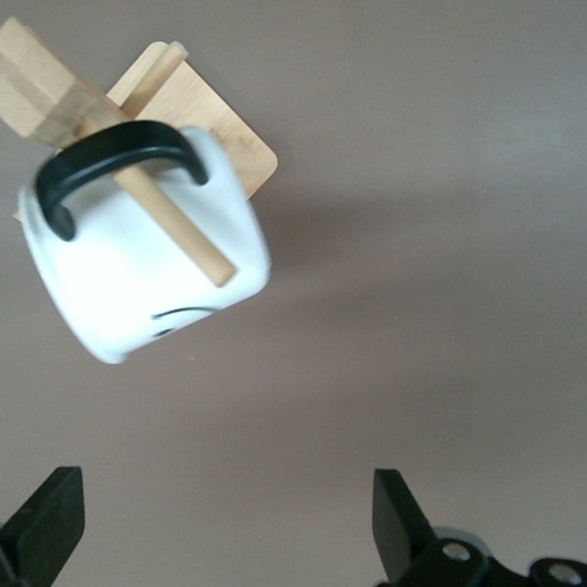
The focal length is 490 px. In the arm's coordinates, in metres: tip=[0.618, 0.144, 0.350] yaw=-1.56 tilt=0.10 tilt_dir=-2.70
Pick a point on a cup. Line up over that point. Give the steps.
Cup: at (136, 273)
Spot straight below the gripper: (236, 310)
Offset right in the picture ≈ -0.037 m
Offset up in the picture ≈ 0.069 m
Picture right, in the arm's axes = (cos(yaw), sin(yaw)) = (cos(-1.56), sin(-1.56)) = (0.011, -1.000)
Picture up, in the arm's axes = (-sin(yaw), cos(yaw)) = (1.000, 0.011)
Move = offset right * picture right + offset up * picture up = -0.037 * (0.011, -1.000) + 0.069 * (1.000, 0.011) = (0.069, 0.038) m
Target = tip + move = (0.618, 0.144) + (0.069, 0.038) = (0.687, 0.182) m
Length of the move = sqrt(0.069^2 + 0.038^2) = 0.079 m
Lined up before moving (within 0.02 m)? 0.079 >= 0.02, so no
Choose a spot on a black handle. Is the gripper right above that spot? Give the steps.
Black handle: at (109, 160)
Spot straight below the gripper: (236, 310)
Offset right in the picture ≈ -0.039 m
Offset up in the picture ≈ 0.111 m
Picture right, in the arm's axes = (cos(yaw), sin(yaw)) = (cos(-1.56), sin(-1.56)) = (0.011, -1.000)
Picture up, in the arm's axes = (-sin(yaw), cos(yaw)) = (1.000, 0.011)
Move = offset right * picture right + offset up * picture up = -0.039 * (0.011, -1.000) + 0.111 * (1.000, 0.011) = (0.111, 0.040) m
Target = tip + move = (0.618, 0.144) + (0.111, 0.040) = (0.729, 0.184) m
Length of the move = sqrt(0.111^2 + 0.040^2) = 0.118 m
Lined up (within 0.02 m)? 0.118 >= 0.02, so no
